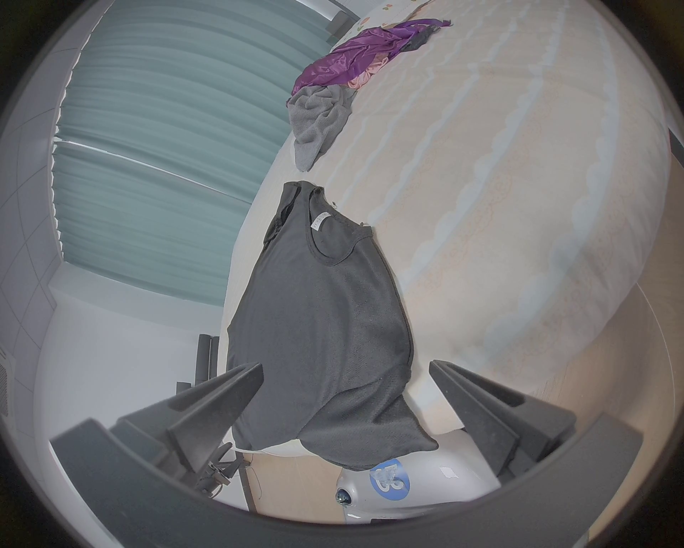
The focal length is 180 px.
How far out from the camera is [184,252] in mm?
1622

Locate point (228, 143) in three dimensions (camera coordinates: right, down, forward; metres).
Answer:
(-0.889, -1.027, 1.120)

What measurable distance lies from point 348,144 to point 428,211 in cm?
23.1

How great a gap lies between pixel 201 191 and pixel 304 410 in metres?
1.860

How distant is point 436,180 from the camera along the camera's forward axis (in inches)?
5.48

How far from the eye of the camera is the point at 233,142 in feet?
3.708

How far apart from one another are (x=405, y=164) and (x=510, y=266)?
0.472ft

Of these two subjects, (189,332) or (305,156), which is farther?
(189,332)

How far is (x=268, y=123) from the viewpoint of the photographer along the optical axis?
1124mm

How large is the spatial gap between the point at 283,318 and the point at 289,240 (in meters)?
0.154

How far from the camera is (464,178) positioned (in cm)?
11.9

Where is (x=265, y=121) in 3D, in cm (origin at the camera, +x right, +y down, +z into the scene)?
(-58.9, -116.8, 110.5)

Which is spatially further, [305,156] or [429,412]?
[305,156]

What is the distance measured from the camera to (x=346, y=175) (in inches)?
10.18

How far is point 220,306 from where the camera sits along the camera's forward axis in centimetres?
235.5

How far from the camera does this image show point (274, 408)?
25.3cm

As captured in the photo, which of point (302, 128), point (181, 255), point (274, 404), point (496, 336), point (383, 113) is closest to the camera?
point (496, 336)

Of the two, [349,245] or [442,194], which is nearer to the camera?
[442,194]

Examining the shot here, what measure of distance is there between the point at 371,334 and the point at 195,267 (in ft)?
7.832

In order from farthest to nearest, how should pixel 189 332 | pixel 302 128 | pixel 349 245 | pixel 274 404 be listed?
1. pixel 189 332
2. pixel 302 128
3. pixel 274 404
4. pixel 349 245

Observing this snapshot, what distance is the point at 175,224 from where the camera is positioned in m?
1.392

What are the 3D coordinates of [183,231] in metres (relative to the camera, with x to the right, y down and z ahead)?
(-1.595, -0.425, 1.475)

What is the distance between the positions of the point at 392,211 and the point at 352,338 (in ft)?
0.417
